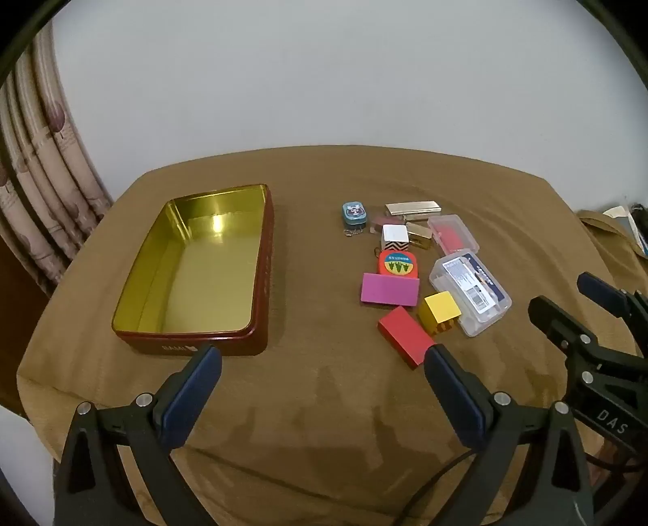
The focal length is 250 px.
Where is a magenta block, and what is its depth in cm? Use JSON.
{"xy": [385, 289], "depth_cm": 23.3}
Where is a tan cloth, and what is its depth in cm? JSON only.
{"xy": [320, 430], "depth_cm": 17.5}
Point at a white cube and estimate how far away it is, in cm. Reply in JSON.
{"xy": [395, 238], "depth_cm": 26.0}
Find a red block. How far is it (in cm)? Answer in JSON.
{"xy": [399, 327], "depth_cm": 21.2}
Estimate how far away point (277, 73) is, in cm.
38.0
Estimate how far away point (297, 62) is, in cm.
36.2
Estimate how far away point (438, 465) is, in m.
0.14
